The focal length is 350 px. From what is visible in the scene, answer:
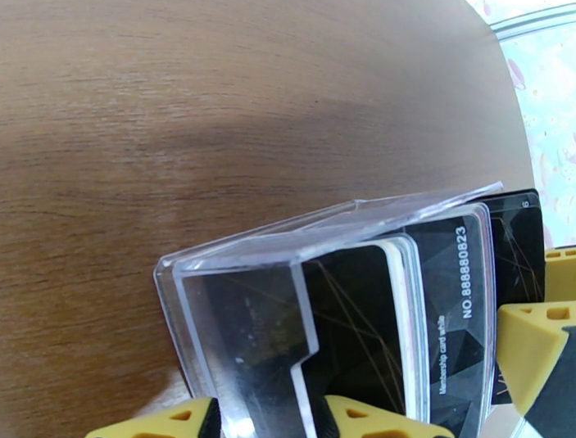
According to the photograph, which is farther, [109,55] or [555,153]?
[555,153]

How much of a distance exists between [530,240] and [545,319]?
28mm

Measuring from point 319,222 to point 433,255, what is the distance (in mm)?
51

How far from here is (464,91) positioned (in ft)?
0.845

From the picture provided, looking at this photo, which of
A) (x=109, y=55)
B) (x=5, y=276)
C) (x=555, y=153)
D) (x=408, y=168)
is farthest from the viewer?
(x=555, y=153)

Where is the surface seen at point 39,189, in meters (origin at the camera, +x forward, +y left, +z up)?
(0.076, 0.068, 0.009)

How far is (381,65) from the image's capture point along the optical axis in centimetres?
17.6

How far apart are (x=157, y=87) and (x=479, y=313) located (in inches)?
4.58

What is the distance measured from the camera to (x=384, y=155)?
16.7 centimetres

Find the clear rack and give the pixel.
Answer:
(231, 305)

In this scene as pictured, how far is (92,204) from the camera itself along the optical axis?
8.5 cm

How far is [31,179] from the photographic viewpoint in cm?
7.4

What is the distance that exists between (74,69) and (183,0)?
5.1 centimetres

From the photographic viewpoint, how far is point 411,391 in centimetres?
7.1

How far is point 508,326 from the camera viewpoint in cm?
9.7

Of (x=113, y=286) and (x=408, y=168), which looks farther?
(x=408, y=168)

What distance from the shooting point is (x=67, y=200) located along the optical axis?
81 millimetres

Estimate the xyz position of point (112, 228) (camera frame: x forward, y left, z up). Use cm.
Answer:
(8.8, 4.9, -0.2)
